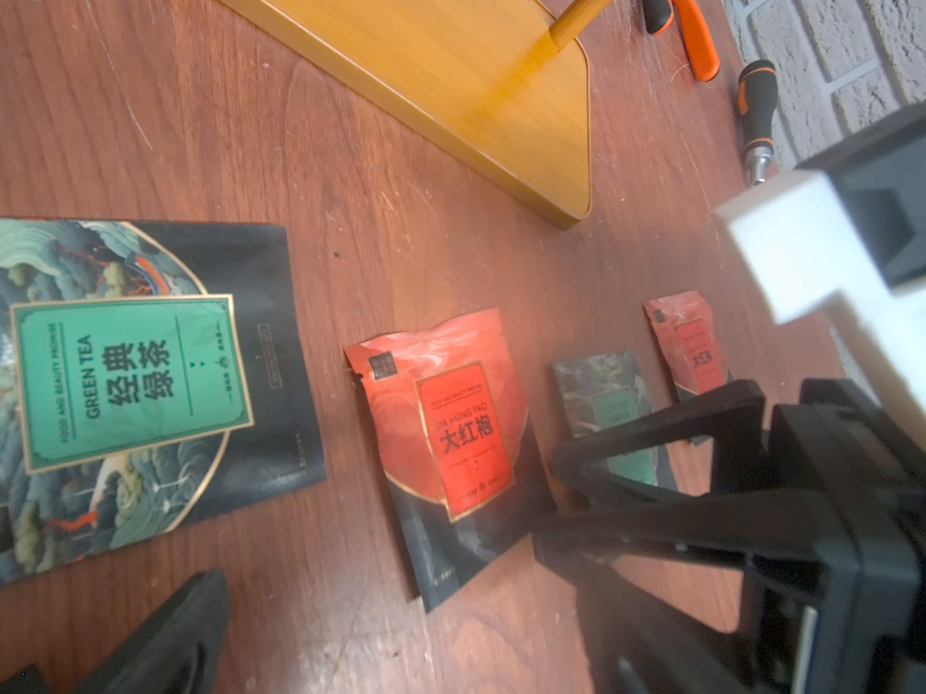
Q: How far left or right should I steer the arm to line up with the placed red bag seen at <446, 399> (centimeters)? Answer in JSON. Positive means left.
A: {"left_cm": -1.6}
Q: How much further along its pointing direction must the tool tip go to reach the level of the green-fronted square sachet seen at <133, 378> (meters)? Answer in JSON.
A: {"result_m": 0.033}
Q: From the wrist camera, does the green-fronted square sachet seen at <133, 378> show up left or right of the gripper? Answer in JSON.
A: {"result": "left"}
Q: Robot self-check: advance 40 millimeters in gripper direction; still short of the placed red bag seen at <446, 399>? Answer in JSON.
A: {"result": true}
